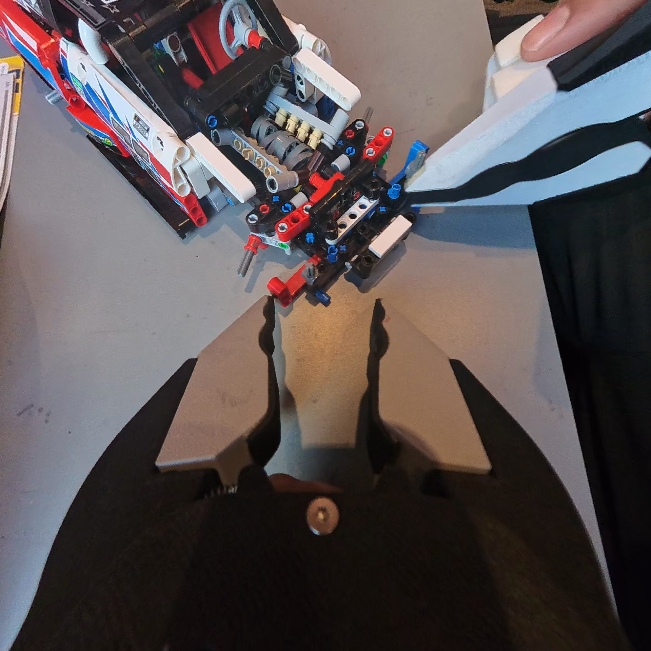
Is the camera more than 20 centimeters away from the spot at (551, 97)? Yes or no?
no

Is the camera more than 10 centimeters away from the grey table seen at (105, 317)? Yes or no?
yes

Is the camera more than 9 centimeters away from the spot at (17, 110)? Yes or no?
yes

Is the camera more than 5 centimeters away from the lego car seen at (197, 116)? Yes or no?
yes

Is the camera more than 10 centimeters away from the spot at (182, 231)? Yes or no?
yes

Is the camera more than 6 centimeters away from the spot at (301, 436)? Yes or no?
yes

